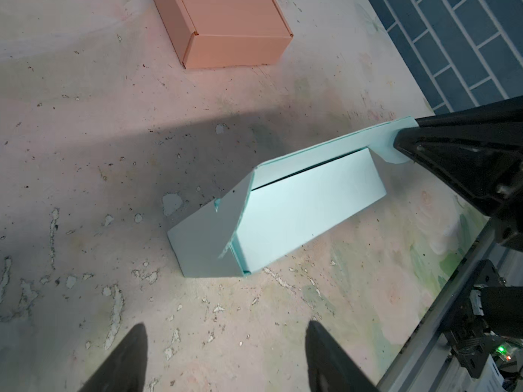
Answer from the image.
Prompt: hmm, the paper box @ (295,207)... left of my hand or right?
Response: right

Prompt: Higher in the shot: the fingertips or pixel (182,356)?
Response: the fingertips

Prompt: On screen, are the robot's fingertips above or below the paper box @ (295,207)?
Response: below

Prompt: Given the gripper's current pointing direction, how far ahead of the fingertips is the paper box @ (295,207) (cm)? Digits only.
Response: 7

